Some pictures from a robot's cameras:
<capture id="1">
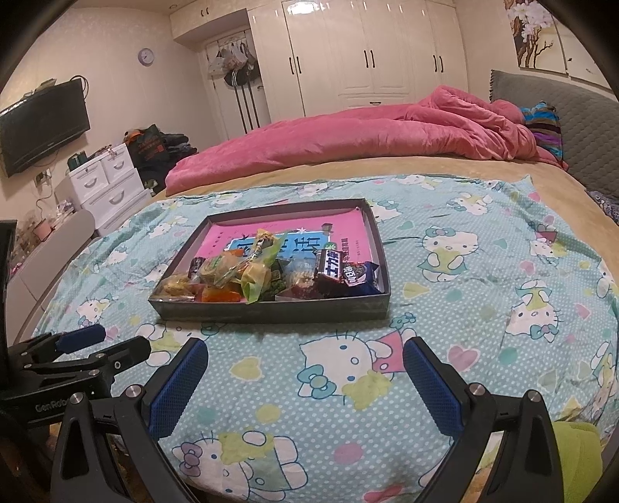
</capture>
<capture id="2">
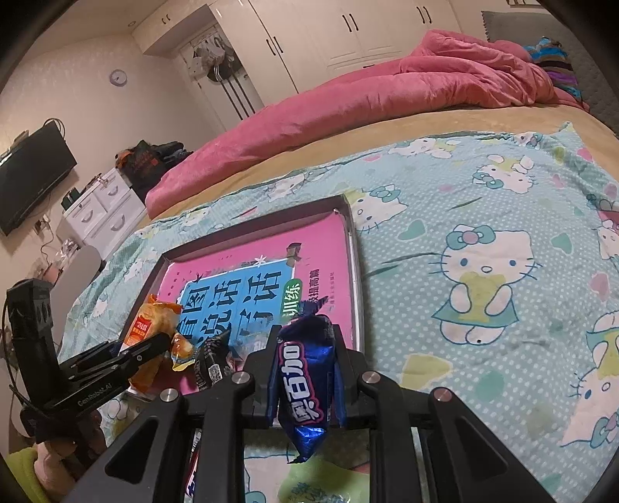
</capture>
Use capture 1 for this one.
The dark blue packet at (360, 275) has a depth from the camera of 25.2 cm.
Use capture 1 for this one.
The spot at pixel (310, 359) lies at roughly 22.3 cm from the camera.
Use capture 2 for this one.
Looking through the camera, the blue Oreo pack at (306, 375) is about 8.5 cm away.
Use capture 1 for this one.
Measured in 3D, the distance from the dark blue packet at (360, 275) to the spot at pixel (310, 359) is 10.2 cm.
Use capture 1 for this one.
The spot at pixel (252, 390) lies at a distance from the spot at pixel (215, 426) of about 5.4 cm.
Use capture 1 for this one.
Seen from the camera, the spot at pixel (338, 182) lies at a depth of 52.6 cm.
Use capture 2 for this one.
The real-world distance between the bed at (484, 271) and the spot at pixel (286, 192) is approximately 31.4 cm.
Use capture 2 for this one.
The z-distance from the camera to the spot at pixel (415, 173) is 27.1 cm.
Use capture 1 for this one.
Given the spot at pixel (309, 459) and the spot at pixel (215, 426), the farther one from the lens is the spot at pixel (215, 426).
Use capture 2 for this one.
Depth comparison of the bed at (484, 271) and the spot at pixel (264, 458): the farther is the bed at (484, 271).
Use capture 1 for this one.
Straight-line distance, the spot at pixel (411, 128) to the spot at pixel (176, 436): 95.4 cm.
